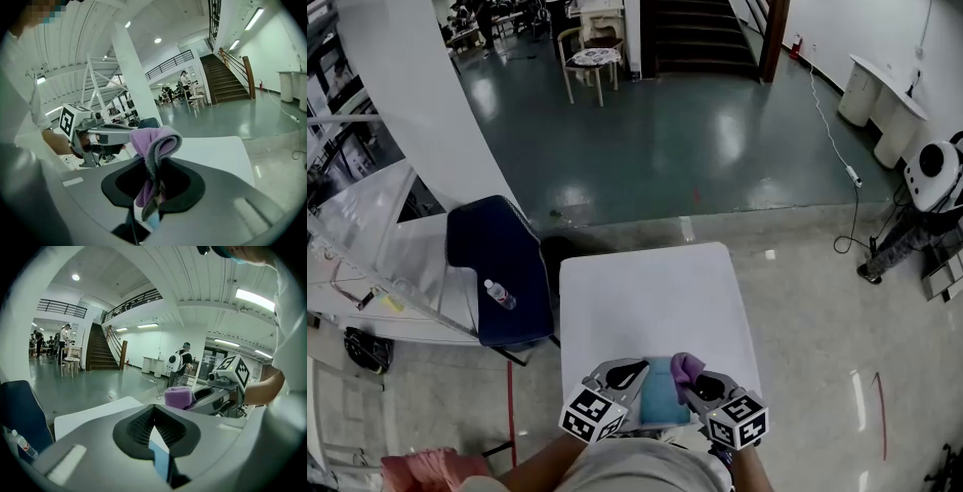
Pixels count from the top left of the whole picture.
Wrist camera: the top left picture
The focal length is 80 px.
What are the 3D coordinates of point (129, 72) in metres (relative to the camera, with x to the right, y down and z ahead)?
(-0.357, -0.733, 0.935)

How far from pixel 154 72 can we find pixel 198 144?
7.26 m

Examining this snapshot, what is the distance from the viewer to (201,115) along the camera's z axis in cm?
177.7

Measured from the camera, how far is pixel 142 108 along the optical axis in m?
1.12

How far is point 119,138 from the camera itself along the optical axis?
0.15m

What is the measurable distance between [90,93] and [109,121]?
57.57 inches

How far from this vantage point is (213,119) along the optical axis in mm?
1354

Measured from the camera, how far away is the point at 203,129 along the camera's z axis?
124.8 cm

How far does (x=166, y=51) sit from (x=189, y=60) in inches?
85.27

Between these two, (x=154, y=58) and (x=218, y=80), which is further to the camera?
(x=154, y=58)

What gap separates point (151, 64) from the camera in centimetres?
581.0

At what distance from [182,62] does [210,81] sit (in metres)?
4.30

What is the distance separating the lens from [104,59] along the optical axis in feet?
2.58

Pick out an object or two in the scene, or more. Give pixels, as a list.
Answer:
- purple cloth (152, 143)

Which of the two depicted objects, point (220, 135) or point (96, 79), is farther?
point (96, 79)

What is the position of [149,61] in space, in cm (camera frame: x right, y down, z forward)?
(-37.7, -559.1, 570.7)

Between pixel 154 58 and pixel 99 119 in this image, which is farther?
pixel 154 58

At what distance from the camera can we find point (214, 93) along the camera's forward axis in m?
1.84
